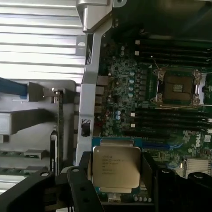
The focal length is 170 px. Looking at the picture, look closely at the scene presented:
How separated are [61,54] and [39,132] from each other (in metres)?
0.170

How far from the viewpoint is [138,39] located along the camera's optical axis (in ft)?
1.114

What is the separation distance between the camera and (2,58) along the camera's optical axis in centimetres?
36.6

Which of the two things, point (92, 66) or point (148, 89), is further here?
point (148, 89)

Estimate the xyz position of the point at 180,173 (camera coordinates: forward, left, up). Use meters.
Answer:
(0.349, -0.150, -0.136)

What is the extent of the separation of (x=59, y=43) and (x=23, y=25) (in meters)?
0.087

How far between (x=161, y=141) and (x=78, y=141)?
211 mm

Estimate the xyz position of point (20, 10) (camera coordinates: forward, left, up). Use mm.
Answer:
(363, 181, 203)

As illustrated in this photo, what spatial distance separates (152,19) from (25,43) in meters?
0.260

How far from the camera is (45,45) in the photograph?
1.194 feet

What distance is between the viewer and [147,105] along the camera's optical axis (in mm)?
347

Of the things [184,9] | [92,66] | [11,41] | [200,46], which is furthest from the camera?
[11,41]

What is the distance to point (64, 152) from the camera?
1.186 ft

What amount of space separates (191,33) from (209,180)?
0.958 feet

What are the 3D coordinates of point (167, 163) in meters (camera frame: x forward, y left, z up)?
(0.350, -0.124, -0.117)

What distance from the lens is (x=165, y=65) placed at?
0.345 meters

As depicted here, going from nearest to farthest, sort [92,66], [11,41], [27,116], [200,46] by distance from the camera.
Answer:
1. [92,66]
2. [27,116]
3. [200,46]
4. [11,41]

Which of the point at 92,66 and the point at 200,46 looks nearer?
the point at 92,66

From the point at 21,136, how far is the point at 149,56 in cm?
30.8

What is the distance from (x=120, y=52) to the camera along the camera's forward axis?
0.345 meters

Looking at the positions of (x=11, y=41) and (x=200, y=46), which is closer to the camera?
(x=200, y=46)

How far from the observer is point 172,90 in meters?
0.345

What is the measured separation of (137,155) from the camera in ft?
0.469
